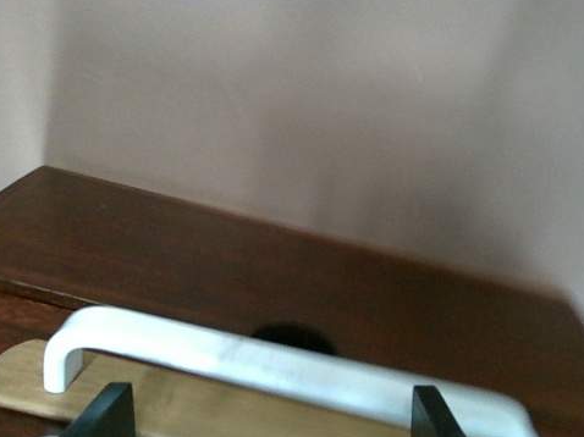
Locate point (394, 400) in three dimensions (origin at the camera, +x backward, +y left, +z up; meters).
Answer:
(-0.153, -0.034, -0.060)

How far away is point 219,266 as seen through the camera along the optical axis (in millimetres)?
244

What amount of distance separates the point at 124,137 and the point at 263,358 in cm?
18.2

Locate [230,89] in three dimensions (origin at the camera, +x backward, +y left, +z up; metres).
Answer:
(-0.261, 0.034, 0.070)

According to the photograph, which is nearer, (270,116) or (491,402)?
(491,402)

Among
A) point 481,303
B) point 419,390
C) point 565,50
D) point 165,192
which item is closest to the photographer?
point 419,390

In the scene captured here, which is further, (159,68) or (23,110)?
(23,110)

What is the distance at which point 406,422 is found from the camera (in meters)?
0.156

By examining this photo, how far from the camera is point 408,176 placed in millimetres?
273

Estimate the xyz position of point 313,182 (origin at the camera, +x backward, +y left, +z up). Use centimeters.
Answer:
(-28.1, -1.3, 2.1)

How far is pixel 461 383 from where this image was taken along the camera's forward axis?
20.9cm

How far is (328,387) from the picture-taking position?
0.152 meters

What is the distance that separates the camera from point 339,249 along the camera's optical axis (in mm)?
289

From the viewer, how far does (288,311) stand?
227 mm

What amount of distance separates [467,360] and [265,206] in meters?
0.144

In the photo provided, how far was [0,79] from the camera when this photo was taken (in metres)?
0.274

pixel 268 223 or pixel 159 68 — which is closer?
pixel 159 68

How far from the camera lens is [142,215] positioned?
0.271 meters

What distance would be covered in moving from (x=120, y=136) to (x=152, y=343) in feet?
0.552

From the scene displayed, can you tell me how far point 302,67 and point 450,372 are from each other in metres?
0.169

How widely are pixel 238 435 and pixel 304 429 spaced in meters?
0.024

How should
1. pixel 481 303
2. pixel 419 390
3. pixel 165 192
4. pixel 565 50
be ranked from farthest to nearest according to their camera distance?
pixel 165 192 > pixel 481 303 > pixel 565 50 > pixel 419 390

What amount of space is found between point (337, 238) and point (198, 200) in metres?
0.090
